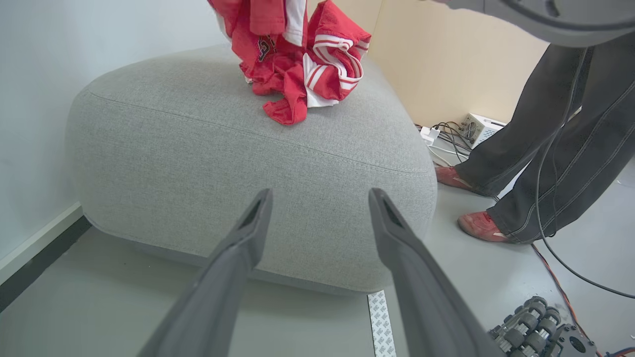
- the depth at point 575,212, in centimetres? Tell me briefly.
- Looking through the camera, point 575,212 is about 63.3 centimetres away.
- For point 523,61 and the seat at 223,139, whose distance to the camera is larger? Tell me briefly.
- Of point 523,61 and the seat at 223,139, the one sitting further away is point 523,61.
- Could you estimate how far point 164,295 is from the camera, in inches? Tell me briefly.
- Point 164,295 lies at roughly 15.4 inches from the camera.
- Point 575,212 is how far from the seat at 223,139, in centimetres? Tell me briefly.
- A straight line from the seat at 223,139 to point 575,212 would be 90.5 centimetres long.
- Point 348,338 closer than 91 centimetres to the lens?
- Yes
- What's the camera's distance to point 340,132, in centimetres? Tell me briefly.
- Point 340,132 is at a depth of 33.2 centimetres.
